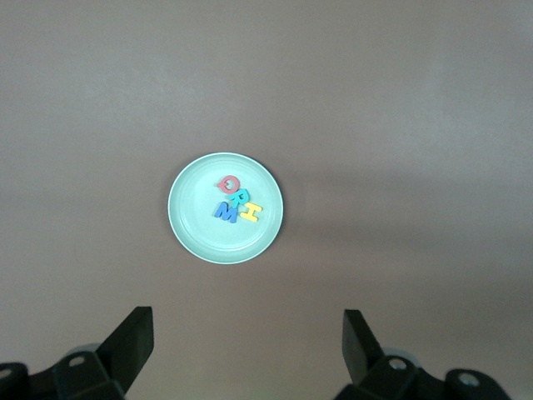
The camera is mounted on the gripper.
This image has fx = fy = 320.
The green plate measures 20.0 cm across.
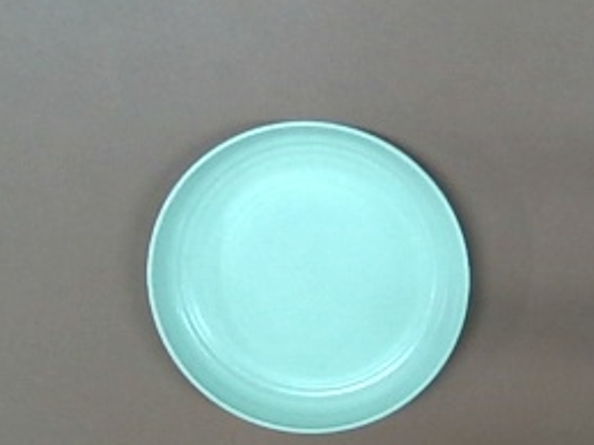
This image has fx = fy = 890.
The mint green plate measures 20.0 cm across.
